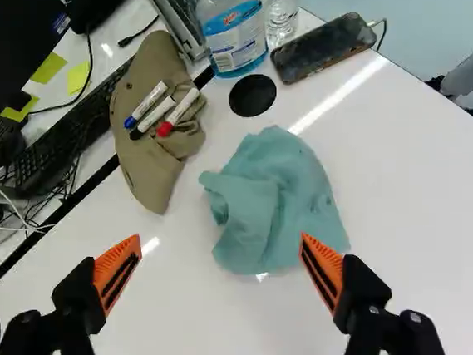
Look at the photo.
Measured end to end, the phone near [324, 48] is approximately 165 mm.
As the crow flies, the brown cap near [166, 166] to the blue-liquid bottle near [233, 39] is 240 mm.
